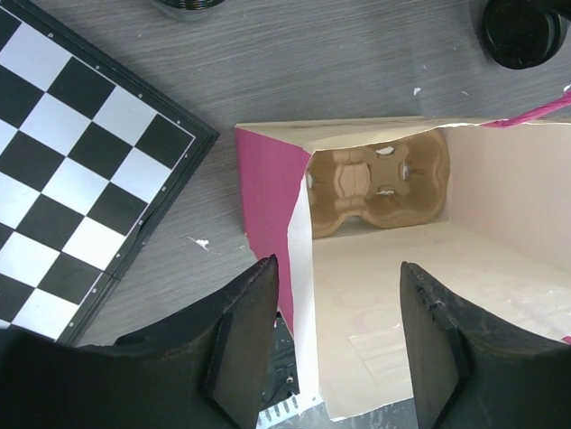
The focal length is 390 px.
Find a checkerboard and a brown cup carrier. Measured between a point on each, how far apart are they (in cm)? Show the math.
Checkerboard: pixel (85, 149), depth ≈ 31.6 cm
Brown cup carrier: pixel (380, 182), depth ≈ 41.9 cm
Offset in the image plane ≈ 25.1 cm
Depth offset = 41.9 - 31.6 = 10.3 cm
Straight-line distance = √(offset in the image plane² + depth offset²) = √(25.1² + 10.3²) = 27.1 cm
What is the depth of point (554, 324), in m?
0.23
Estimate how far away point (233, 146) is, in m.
0.38
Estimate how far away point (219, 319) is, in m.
0.09
